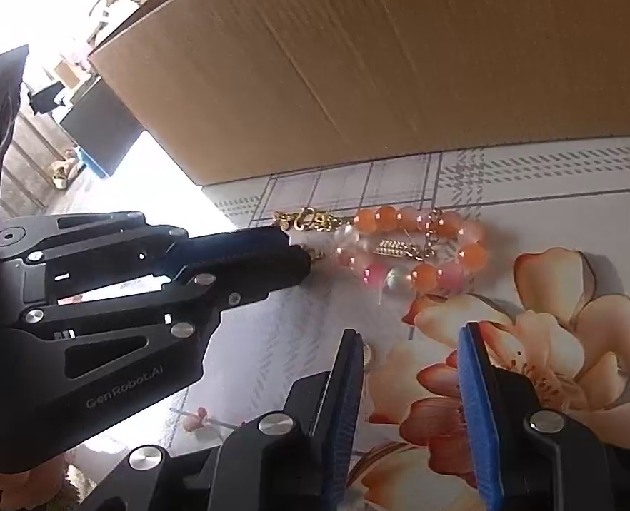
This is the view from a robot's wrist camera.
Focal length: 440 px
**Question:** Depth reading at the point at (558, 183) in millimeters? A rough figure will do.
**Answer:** About 148 mm.

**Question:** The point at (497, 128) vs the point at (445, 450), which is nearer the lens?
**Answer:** The point at (445, 450).

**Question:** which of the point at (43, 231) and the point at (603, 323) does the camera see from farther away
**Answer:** The point at (43, 231).

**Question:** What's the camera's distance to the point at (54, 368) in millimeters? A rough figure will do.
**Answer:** About 102 mm.

